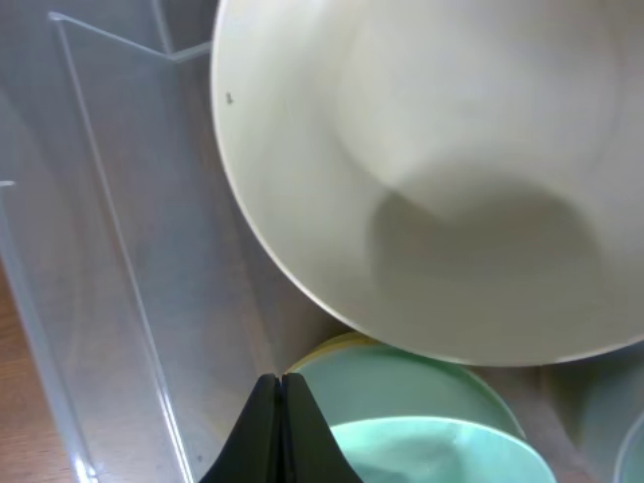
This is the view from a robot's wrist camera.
**Give me the depth of the point at column 399, row 353. In cm, please.**
Roughly 17.9 centimeters from the viewpoint.

**Give me the depth of the point at column 176, row 364. In cm, please.**
Roughly 25.3 centimeters from the viewpoint.

**Give me the depth of the point at column 144, row 374. In cm, please.**
Roughly 25.5 centimeters from the viewpoint.

**Give me the depth of the point at column 157, row 322. In cm, please.**
Roughly 25.0 centimeters from the viewpoint.

**Give me the depth of the point at column 193, row 73. In cm, please.**
Roughly 23.0 centimeters from the viewpoint.

**Give me the depth of the point at column 332, row 31. In cm, please.**
Roughly 19.2 centimeters from the viewpoint.

**Estimate depth: the point at column 411, row 89. In cm, please.**
It's roughly 20.1 centimeters from the lens.

**I'm wondering how far the point at column 144, row 374 is from the point at column 193, row 73. In cm, please.**
approx 17.8 centimeters

